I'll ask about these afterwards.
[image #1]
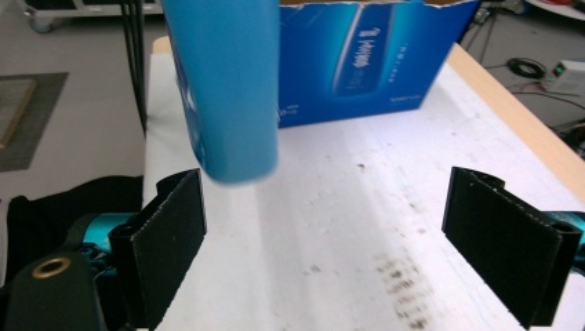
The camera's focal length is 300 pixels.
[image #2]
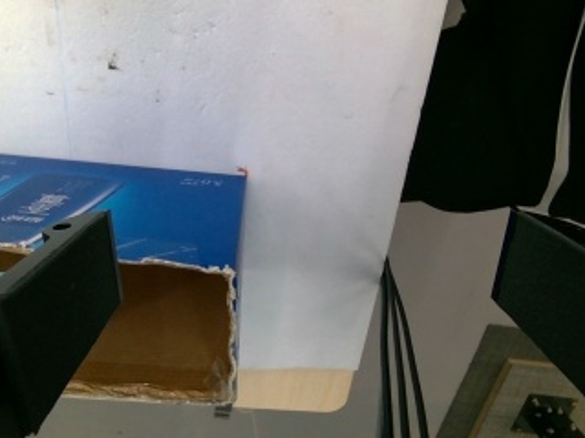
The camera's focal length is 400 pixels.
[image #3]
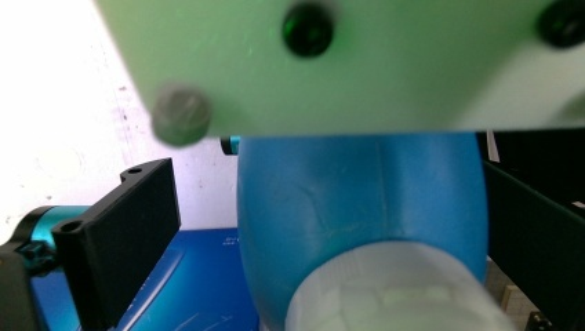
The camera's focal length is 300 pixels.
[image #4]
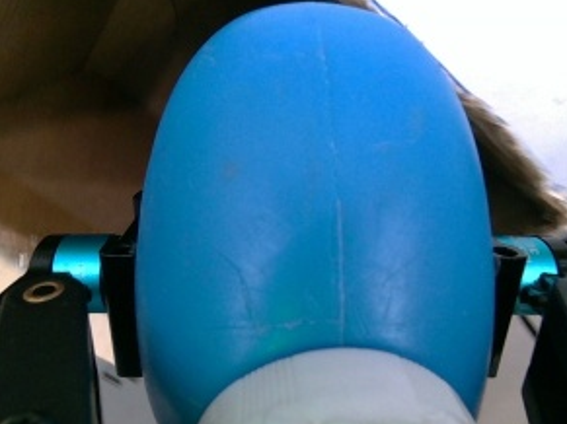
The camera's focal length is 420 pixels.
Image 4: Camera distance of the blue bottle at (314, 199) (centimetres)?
approx. 6.5 cm
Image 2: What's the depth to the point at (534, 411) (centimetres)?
approx. 135.7 cm
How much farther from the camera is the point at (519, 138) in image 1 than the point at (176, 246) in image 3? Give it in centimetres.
7.2 cm
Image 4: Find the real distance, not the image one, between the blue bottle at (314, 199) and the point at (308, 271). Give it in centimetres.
approx. 1.1 cm
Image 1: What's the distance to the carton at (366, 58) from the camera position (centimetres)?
approx. 34.3 cm
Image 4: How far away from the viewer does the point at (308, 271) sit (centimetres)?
approx. 6.3 cm
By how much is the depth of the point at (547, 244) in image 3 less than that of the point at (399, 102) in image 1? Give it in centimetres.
34.7 cm
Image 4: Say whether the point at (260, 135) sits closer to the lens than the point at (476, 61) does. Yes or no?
yes
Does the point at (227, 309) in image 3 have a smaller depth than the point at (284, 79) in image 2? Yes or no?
yes
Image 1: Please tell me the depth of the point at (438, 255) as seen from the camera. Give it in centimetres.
approx. 30.5 cm
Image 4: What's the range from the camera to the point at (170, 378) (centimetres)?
approx. 6.6 cm
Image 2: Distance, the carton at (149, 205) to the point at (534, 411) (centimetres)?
approx. 156.0 cm
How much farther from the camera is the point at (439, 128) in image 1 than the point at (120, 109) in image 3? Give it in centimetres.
8.8 cm
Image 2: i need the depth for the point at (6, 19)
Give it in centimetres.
approx. 28.7 cm
